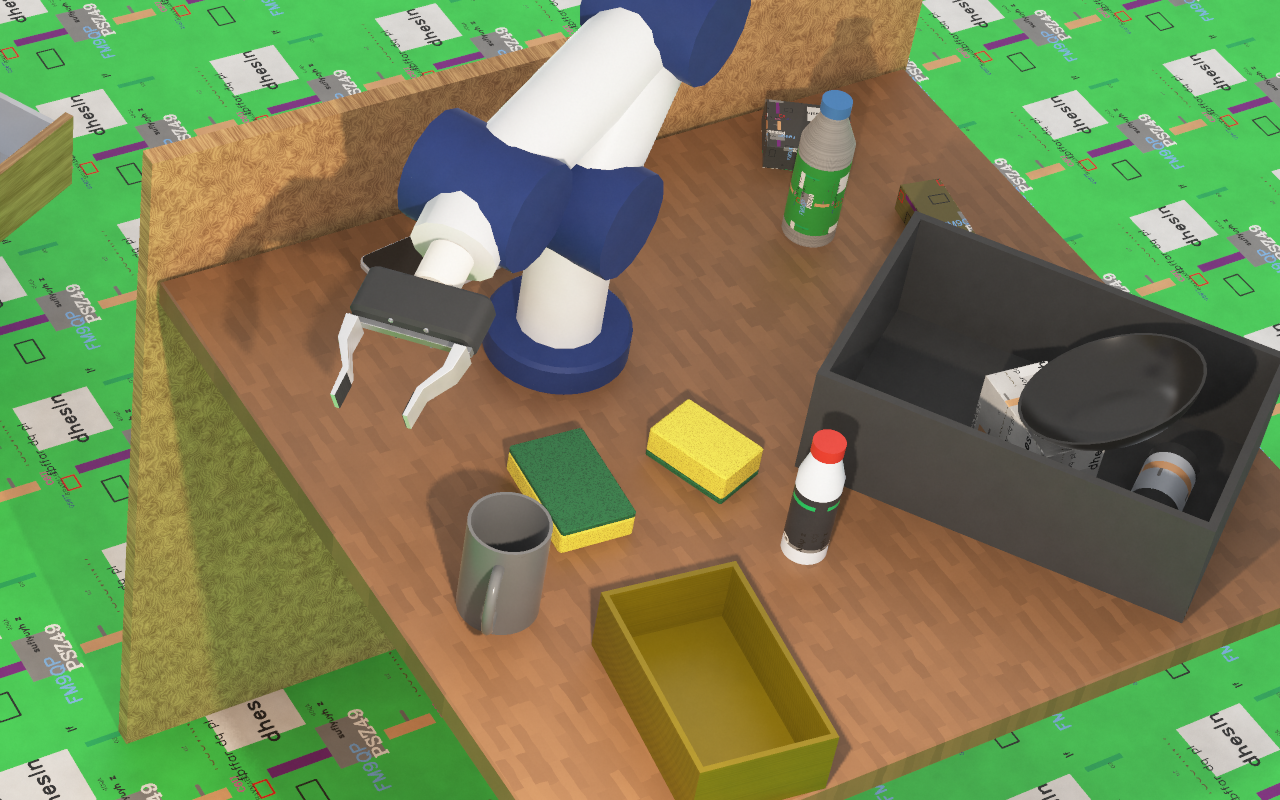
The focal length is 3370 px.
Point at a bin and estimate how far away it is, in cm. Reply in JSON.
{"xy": [713, 688], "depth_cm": 289.2}
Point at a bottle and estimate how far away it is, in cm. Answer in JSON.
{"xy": [815, 499], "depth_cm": 295.8}
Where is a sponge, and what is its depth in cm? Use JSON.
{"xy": [572, 489], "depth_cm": 300.3}
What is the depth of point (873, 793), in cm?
373.0
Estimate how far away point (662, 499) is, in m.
3.050
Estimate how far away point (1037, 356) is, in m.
3.239
